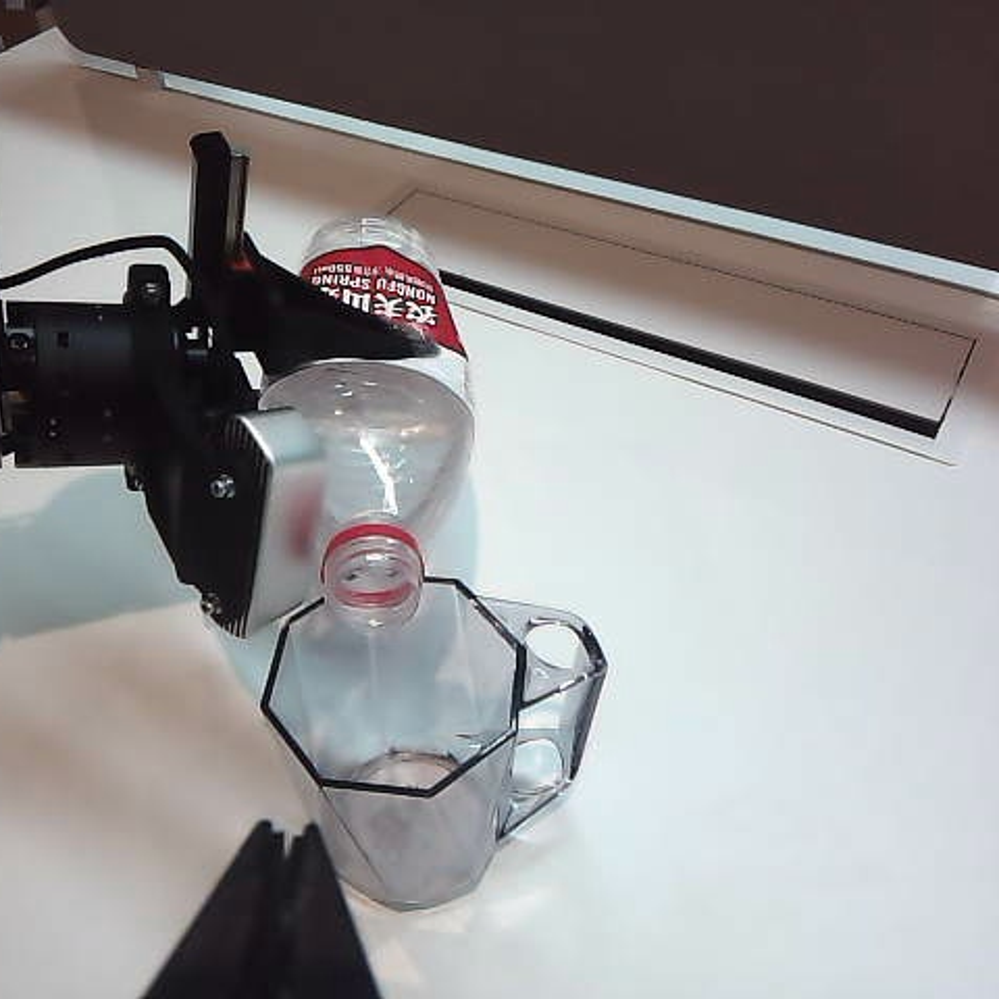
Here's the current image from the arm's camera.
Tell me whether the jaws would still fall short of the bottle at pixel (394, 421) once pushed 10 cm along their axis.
Yes

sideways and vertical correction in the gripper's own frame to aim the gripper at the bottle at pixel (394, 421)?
Right 0.9 cm, down 5.6 cm

